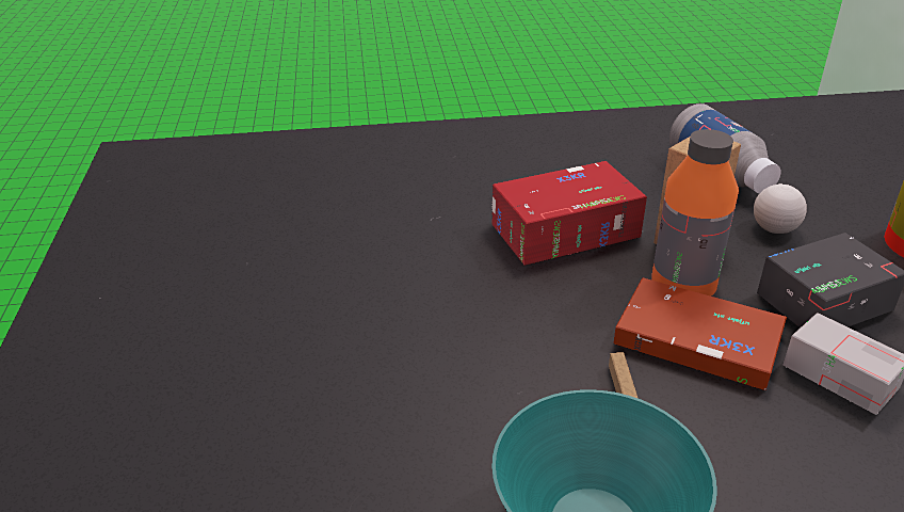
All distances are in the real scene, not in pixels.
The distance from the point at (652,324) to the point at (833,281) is 138 mm.
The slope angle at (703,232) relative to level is 90°.
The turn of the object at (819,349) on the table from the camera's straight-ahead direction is 43°.
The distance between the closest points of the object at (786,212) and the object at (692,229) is 75 mm.
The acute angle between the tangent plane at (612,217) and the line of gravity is 0°.
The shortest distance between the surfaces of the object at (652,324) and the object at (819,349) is 6 mm.
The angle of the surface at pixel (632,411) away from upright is 24°.
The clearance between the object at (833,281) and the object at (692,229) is 30 mm.
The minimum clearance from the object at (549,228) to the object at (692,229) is 42 mm.
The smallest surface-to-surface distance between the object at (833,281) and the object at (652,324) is 17 mm.
